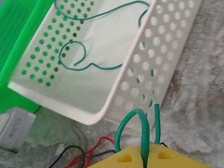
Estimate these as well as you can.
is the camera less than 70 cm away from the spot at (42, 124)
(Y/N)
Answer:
Y.
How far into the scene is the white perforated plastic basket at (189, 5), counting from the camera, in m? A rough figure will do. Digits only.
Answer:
0.27
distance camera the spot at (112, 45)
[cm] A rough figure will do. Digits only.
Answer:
38
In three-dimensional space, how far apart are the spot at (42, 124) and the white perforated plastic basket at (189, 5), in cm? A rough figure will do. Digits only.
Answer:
31
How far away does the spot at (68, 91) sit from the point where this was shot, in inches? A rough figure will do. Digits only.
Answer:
16
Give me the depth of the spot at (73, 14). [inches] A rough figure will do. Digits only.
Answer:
17
